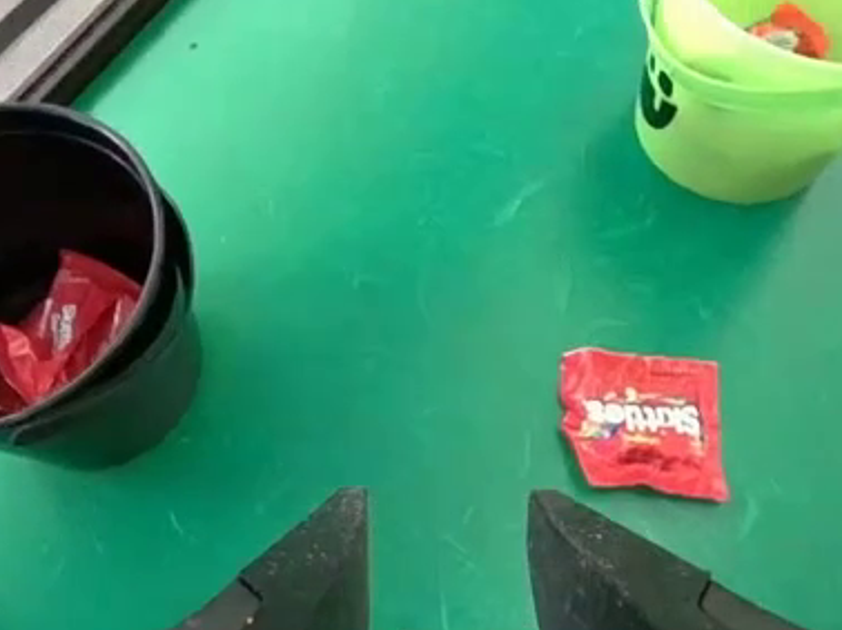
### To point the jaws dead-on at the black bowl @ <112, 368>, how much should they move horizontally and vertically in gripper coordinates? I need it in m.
left: 0.112 m, down: 0.027 m

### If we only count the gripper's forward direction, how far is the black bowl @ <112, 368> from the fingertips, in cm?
15.9 cm

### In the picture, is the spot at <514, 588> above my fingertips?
no

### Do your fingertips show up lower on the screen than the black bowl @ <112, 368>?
yes

